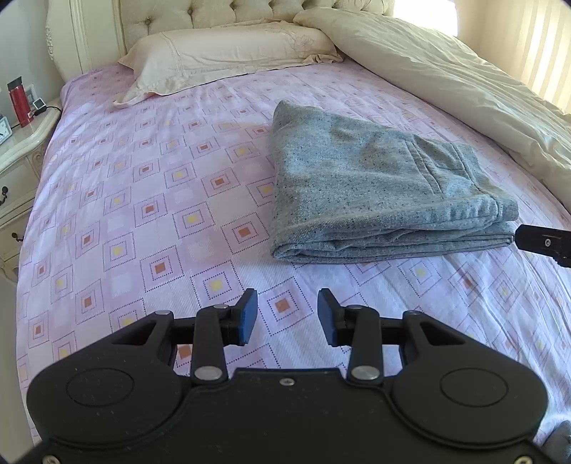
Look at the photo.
Operator: Find out if the pink bedsheet at <150, 200> is farther than 5 inches from the camera
Robot: Yes.
Operator: What's the depth of the spot at <488, 135> in this frame?
Robot: 16.2 inches.
Operator: Looking at this photo, what's the depth of the spot at <321, 196>?
Robot: 8.5 inches.
Operator: How far do you reckon the spot at <398, 77> is from the pink bedsheet at <150, 200>?
Robot: 23.7 inches.
Operator: Work out how far the spot at <243, 64> is from the camera's viewpoint.
Robot: 22.5 inches.
Operator: Range to the spot at <398, 77>?
Robot: 20.9 inches.
Operator: i need the depth for the spot at <389, 40>
Robot: 23.6 inches.
Operator: how far the spot at <389, 40> from the spot at <355, 84>
Robot: 11.3 inches.
